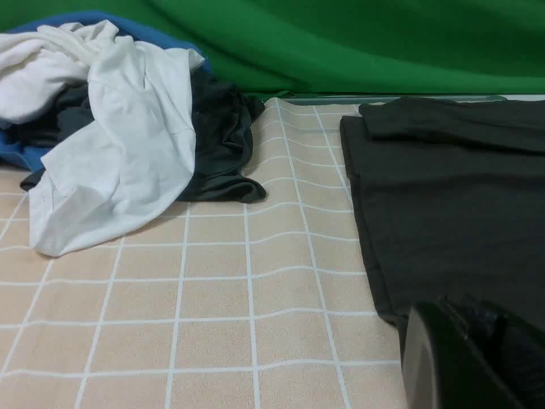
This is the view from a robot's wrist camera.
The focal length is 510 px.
Who's farther from the camera here, the surface at x=543, y=297 or the surface at x=219, y=358?

The surface at x=543, y=297.

quick check: the surface at x=82, y=309 or the surface at x=471, y=241 closer to cam?

The surface at x=82, y=309.

Can you measure the surface at x=543, y=297 to the surface at x=367, y=183?

Approx. 0.170 meters.

If I'm looking through this camera, how far away is the surface at x=323, y=59?

Approx. 0.618 meters.

Which has more distance from the camera: the surface at x=263, y=366 or the surface at x=367, y=183?

The surface at x=367, y=183.

Roughly how far is the surface at x=82, y=309 from the surface at x=323, y=59 in the actual scene?

Approx. 0.421 meters.

